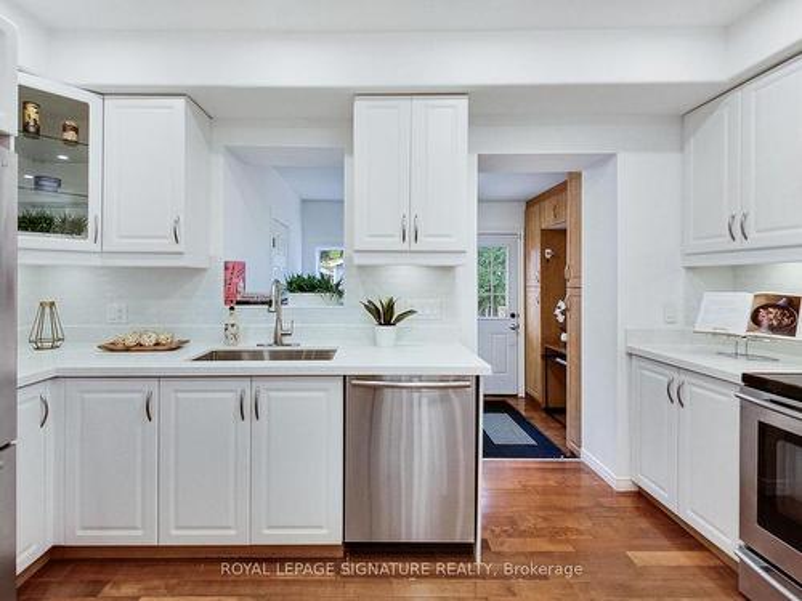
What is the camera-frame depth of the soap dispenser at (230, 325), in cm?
288.5
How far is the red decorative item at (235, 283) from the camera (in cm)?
308.4
